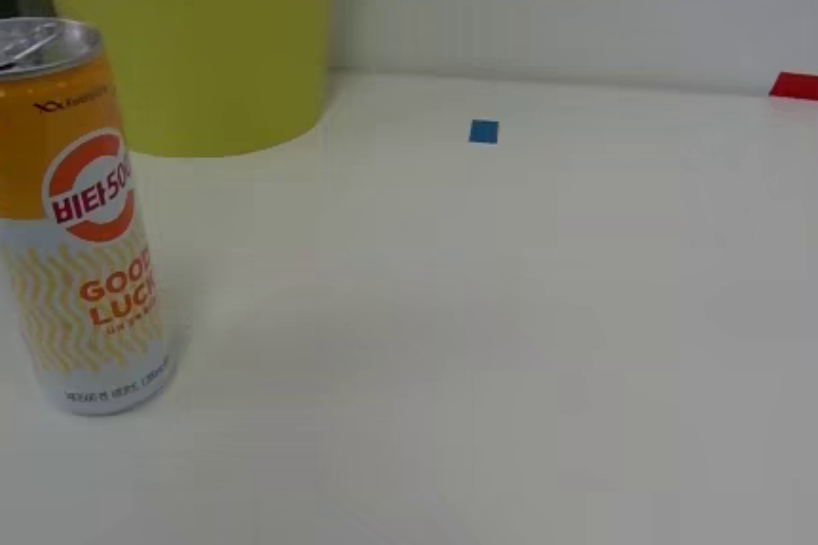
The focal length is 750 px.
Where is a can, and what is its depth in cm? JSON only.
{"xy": [80, 221], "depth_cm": 23.4}
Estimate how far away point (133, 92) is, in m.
0.438
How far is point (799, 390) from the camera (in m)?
0.310
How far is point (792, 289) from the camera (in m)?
0.370
